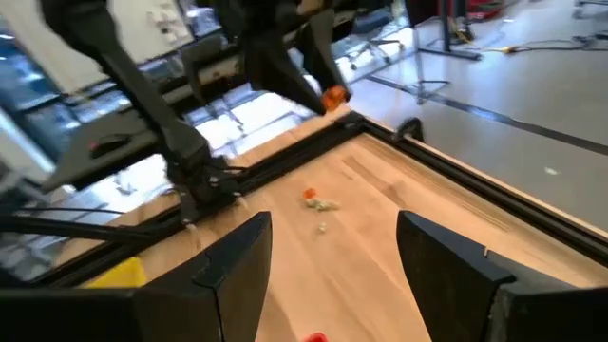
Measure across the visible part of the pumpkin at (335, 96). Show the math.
True span ~ 2.3 cm
Edges: (323, 104), (345, 90)
Apparent span = sqrt((345 - 323)**2 + (104 - 90)**2) = 26 px
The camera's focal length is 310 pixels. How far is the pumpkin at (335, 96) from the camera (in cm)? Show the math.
Distance from the camera = focal length * true span / apparent span = 310 * 2.3 / 26 = 27.4 cm
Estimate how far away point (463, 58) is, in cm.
286.4
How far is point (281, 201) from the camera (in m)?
0.578
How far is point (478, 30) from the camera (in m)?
3.300
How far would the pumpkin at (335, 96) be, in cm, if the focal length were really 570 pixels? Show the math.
Distance from the camera = focal length * true span / apparent span = 570 * 2.3 / 26 = 50.4 cm
